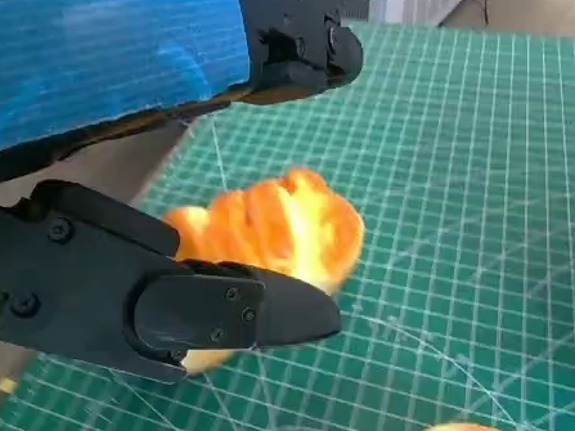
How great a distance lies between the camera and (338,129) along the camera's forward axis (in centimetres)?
30.8

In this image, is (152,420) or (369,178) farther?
(369,178)

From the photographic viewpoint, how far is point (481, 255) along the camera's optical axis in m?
0.236

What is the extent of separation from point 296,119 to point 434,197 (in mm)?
101

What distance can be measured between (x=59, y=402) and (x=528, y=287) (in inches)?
7.91

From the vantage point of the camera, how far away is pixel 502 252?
237 mm

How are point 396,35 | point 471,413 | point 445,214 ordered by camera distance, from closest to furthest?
point 471,413, point 445,214, point 396,35

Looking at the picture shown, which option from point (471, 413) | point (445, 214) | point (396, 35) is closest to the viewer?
point (471, 413)

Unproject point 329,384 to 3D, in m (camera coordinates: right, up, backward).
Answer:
(0.016, -0.065, -0.195)

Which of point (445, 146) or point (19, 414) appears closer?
point (19, 414)

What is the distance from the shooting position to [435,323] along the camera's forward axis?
21.2cm

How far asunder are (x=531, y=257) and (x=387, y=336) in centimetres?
8.0

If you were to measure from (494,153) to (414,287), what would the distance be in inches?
4.23

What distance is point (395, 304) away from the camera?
219 mm

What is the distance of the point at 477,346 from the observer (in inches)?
8.01

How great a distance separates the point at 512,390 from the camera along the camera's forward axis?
0.190 metres

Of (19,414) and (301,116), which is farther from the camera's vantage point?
(301,116)

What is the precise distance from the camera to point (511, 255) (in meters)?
0.235

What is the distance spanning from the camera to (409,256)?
0.238 m

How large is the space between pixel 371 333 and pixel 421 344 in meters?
0.020

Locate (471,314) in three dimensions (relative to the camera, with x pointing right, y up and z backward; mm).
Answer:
(77, -42, -214)

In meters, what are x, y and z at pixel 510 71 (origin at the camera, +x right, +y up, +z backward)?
(0.147, 0.095, -0.344)

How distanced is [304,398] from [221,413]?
0.032 meters
